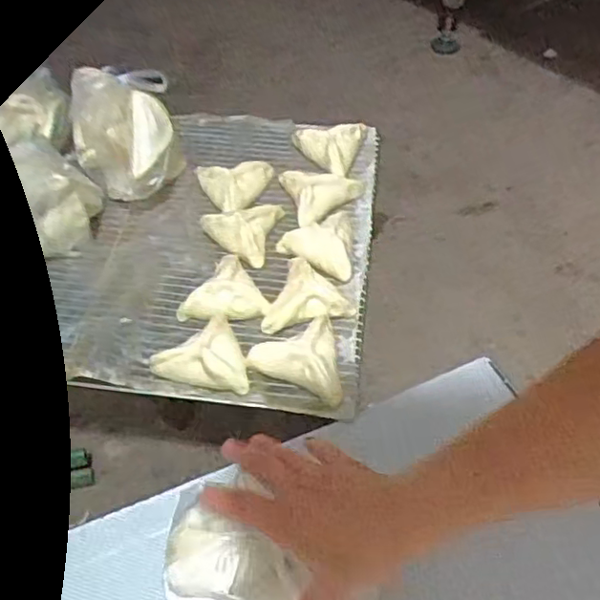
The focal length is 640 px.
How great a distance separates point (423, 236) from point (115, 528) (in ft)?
2.92

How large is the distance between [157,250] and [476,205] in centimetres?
77.3

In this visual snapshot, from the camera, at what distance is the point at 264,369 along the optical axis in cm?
68.0

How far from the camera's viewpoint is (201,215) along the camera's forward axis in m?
0.88

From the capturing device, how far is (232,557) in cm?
45.1

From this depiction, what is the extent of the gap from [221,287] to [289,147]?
335 millimetres

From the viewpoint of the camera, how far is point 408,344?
1.12 m

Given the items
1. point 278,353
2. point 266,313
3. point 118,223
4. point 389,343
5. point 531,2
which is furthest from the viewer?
point 531,2

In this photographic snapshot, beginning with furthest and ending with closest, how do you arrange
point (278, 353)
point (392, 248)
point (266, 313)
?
point (392, 248) → point (266, 313) → point (278, 353)

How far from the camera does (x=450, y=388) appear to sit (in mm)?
682

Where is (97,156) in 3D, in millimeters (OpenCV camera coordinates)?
(-278, -198, 879)

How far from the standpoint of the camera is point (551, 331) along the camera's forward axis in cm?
113.3

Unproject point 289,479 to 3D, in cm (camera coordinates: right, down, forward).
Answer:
(-0.7, 12.0, 42.8)

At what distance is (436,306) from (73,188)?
0.67 meters

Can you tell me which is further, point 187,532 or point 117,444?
point 117,444

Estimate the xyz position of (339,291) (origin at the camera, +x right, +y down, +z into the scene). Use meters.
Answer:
(0.047, -0.010, 0.763)

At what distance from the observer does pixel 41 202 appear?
0.81 metres

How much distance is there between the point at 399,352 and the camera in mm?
1110

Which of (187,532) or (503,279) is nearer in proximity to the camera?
(187,532)

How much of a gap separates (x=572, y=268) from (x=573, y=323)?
0.14m

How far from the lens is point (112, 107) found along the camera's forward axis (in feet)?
2.92

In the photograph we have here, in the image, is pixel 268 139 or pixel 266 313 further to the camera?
pixel 268 139

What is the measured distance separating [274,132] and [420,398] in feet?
1.73
